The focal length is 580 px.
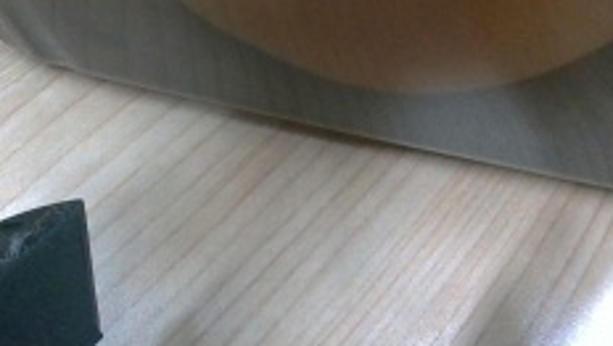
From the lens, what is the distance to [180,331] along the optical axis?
0.375ft

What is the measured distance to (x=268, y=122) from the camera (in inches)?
5.38

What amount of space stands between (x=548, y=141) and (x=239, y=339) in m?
0.070

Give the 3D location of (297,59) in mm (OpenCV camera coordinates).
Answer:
(-1, -18, 95)

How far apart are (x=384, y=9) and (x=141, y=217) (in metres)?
0.073

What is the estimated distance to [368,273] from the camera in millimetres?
121

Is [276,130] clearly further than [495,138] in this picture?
Yes

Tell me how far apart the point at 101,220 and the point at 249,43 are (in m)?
0.056

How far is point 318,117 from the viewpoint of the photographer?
129 millimetres

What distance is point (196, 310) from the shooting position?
116mm

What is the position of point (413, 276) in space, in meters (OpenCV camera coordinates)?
(0.023, 0.022, 0.121)

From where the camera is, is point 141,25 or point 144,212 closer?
point 141,25

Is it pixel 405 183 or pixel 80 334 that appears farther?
pixel 405 183

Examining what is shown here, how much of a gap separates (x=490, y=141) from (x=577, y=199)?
0.132ft

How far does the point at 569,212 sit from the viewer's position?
0.423 feet

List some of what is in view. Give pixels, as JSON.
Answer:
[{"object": "bin", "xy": [286, 104]}]

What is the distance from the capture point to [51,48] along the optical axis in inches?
5.14

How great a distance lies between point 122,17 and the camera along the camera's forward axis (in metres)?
0.106
